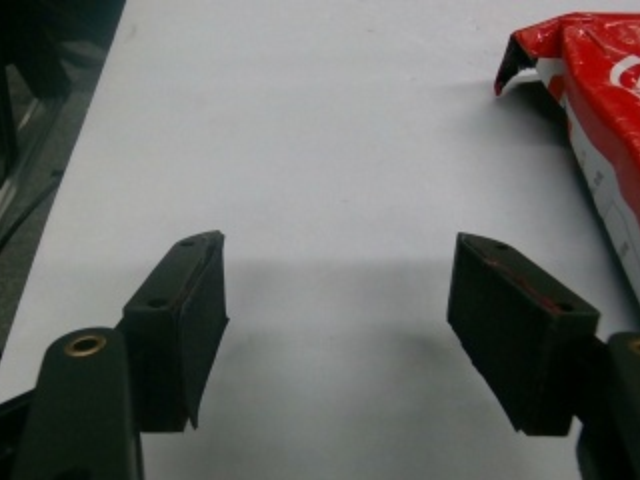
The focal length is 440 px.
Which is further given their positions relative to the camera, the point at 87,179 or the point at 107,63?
the point at 107,63

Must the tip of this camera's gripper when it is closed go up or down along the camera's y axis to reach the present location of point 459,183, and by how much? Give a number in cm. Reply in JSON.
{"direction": "up", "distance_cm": 2.7}

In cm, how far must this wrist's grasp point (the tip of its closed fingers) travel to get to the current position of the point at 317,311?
1.6

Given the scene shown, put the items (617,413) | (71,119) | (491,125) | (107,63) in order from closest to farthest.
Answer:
(617,413)
(491,125)
(107,63)
(71,119)

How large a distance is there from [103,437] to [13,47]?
1.316 m

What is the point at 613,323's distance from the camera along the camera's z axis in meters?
0.119

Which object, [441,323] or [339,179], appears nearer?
[441,323]

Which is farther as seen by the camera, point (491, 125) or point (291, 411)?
point (491, 125)

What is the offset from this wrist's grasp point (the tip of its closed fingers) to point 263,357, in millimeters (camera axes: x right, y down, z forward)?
(-19, 24, 1)

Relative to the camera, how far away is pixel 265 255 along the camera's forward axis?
0.133 metres

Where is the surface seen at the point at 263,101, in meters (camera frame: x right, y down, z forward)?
(-0.023, -0.056, 0.173)

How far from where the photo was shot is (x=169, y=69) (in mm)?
187

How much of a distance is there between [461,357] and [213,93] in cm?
13.7

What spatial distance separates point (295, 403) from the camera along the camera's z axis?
4.27 inches

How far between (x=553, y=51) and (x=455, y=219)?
59 mm

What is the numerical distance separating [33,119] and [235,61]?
3.912 feet

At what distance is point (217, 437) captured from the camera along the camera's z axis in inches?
4.09

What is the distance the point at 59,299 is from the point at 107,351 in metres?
0.078

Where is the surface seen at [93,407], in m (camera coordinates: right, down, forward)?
(-0.029, 0.021, 0.053)

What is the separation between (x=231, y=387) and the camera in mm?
111

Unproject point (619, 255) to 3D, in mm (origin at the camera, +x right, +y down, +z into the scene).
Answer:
(81, 4, 122)

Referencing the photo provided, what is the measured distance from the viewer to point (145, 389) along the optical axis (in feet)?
0.230

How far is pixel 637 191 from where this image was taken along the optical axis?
110 mm

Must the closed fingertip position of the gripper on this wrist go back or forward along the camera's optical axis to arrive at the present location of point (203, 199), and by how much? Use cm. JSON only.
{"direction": "forward", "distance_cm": 3.2}

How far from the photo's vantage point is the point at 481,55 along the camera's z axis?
0.615 feet

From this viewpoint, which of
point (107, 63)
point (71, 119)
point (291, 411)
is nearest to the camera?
point (291, 411)

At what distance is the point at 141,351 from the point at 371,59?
0.527 ft
